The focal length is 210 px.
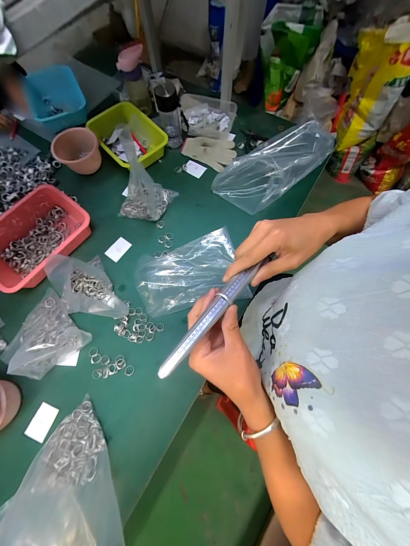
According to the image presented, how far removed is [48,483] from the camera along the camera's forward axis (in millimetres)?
458

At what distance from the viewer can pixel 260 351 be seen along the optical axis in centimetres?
29.4

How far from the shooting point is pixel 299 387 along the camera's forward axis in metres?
0.185

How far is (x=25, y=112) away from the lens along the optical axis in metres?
0.878

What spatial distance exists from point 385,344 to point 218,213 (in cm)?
61.4

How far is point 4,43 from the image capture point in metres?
0.252

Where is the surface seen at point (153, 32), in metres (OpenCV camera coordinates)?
(-0.193, -0.900, 0.778)

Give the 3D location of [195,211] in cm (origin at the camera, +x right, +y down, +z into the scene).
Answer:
(-3.3, -21.4, 72.4)

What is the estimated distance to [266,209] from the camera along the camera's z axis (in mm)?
707

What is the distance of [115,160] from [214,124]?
0.416 metres

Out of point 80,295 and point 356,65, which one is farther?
point 356,65

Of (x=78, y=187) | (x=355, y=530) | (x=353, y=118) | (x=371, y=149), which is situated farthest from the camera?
(x=371, y=149)

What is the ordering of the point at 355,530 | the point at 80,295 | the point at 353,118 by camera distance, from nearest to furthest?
the point at 355,530
the point at 80,295
the point at 353,118

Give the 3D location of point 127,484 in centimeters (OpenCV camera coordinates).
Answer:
(-17.3, 47.1, 46.2)

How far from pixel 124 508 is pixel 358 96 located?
210.3 cm

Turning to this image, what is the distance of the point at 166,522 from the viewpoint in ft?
3.270

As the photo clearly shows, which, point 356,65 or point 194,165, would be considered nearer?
point 194,165

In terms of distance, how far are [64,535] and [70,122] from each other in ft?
4.253

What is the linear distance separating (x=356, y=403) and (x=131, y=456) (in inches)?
21.77

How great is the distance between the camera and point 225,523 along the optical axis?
97.7 centimetres

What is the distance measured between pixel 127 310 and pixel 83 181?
516mm

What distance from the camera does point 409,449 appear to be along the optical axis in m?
0.131

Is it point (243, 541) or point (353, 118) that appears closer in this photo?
point (243, 541)
